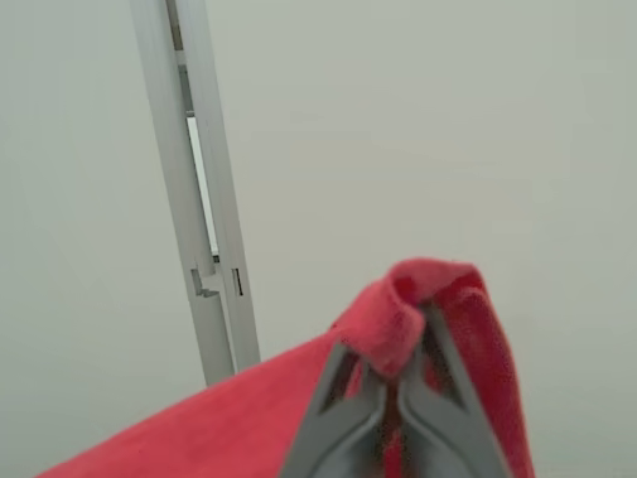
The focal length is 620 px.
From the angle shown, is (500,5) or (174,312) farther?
(174,312)

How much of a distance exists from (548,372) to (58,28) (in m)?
0.716

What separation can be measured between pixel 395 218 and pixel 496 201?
122mm

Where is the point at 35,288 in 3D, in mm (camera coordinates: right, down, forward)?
(-354, 64, 808)

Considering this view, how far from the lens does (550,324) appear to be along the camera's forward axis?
756 mm

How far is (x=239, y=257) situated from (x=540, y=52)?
16.74 inches

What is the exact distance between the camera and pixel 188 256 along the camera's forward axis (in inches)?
30.90

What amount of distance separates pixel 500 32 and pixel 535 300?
32.1 cm

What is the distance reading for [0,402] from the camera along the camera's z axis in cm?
84.6

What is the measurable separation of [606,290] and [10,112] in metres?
0.746

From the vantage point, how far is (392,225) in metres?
0.745

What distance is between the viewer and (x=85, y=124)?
760 mm

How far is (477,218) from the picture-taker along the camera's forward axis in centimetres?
73.6

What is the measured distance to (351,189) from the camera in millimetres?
740

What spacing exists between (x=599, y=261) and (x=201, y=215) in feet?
1.606

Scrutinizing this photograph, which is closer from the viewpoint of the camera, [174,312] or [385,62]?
[385,62]

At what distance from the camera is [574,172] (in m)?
0.717

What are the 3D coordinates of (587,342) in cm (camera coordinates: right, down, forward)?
(34.0, 13.2, 75.7)

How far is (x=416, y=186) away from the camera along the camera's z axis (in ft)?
2.407

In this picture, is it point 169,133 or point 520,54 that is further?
point 169,133

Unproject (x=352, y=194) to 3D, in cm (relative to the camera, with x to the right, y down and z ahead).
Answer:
(4.1, -5.1, 74.1)
